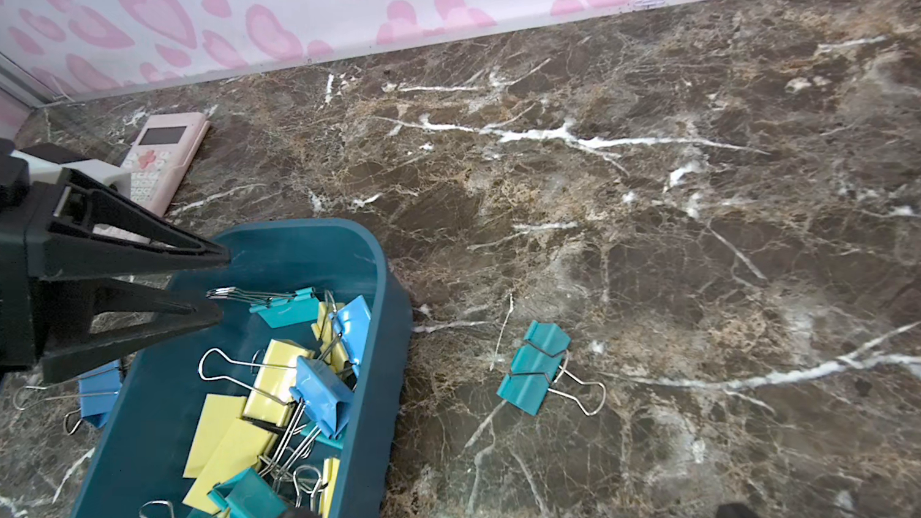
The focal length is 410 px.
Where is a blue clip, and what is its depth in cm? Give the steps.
Position in the image: (323, 390)
Opposite edges: (305, 407), (338, 378)
Span in the image = √((338 - 305)² + (407 - 378)²) = 44 px
True span ≈ 2.7 cm
Distance from the camera = focal length × true span / span in the image = 410 × 2.7 / 44 = 25.2 cm
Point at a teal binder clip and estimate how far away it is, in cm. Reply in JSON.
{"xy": [543, 357], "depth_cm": 24.7}
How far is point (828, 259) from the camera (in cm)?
24.8
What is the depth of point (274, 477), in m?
0.26
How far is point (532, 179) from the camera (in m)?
0.32
